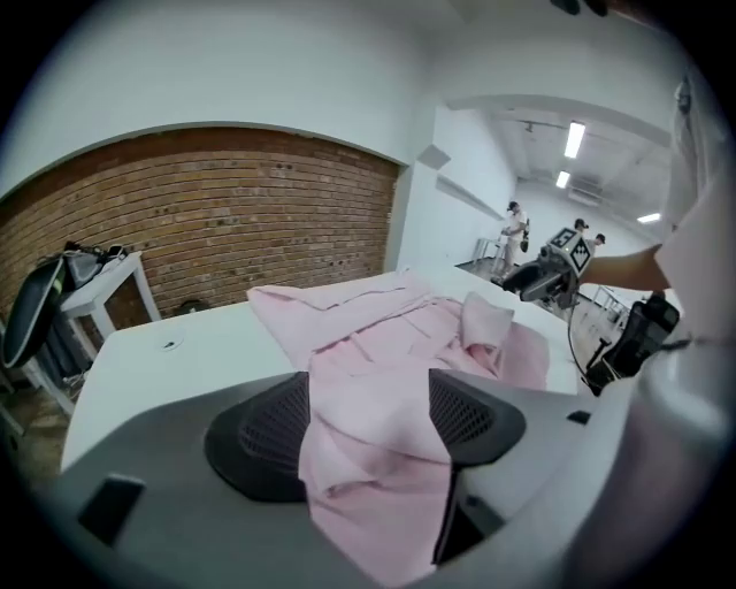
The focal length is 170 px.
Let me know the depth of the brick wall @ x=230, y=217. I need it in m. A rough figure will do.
Approximately 0.89 metres.

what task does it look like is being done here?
it looks like someone is handling a piece of pink cloth on the table, maybe to fold or straighten it.

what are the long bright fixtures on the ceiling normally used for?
they're used to light up the room.

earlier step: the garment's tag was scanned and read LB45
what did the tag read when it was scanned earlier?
the tag read LB45.

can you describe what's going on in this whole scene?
a gripper with black ribbed fingers is holding part of a pink cloth that's spread over a white table. behind it there's a brick wall set into a white wall, plus a side table with some stuff piled on it. off to the right, a person's arm reaches in near a second gripper-like device, and a few people are in the room further back.

